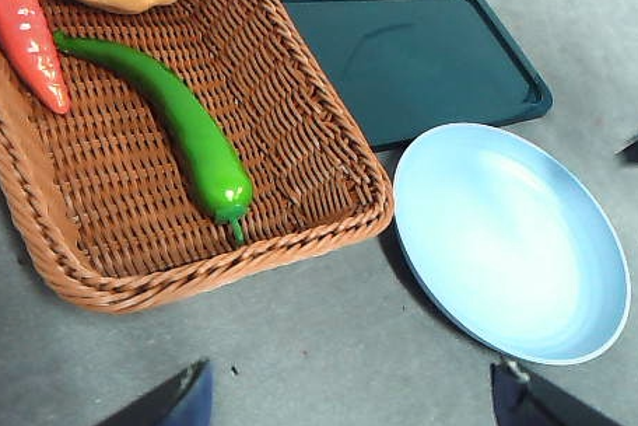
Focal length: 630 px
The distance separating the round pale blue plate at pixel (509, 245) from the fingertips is 375mm.
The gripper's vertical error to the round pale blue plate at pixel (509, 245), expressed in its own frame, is 93mm down.
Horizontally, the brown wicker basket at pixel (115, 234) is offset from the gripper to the left.
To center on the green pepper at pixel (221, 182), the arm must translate left.
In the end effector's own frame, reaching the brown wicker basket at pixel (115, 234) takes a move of 130mm left, 41mm down and 219mm forward.
